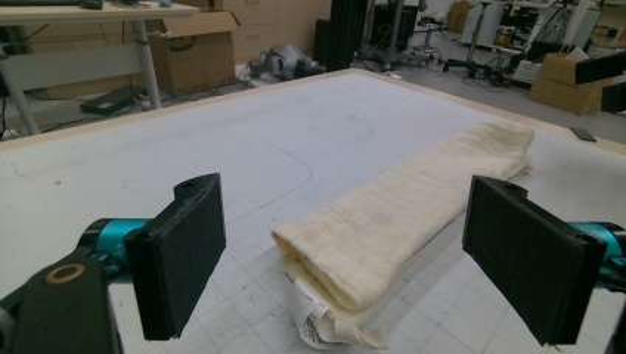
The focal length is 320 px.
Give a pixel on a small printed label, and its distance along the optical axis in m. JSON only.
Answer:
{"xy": [313, 325], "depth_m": 0.167}

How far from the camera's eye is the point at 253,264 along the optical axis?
213mm

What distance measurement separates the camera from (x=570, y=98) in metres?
2.593

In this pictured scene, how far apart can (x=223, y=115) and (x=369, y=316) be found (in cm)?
32.1

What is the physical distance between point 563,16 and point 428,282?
13.690 feet

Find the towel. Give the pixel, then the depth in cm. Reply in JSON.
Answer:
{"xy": [414, 205], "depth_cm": 24.7}

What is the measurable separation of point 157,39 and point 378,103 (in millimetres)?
2157

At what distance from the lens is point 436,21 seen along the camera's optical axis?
4.231m

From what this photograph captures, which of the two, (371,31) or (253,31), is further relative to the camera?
(371,31)

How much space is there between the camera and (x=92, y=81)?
7.135ft

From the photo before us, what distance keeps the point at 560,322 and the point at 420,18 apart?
16.005ft

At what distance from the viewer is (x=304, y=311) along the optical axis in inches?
6.63

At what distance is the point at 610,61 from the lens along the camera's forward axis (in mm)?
319

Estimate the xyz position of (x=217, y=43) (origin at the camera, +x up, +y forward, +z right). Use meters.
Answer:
(0.999, 2.383, -0.714)

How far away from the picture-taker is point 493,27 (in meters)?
3.863

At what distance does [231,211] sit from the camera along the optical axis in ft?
0.848

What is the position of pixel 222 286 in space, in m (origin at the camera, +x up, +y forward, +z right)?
(-0.068, 0.197, -0.056)

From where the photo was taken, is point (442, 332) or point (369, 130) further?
point (369, 130)

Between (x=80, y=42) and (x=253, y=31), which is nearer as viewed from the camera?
(x=80, y=42)
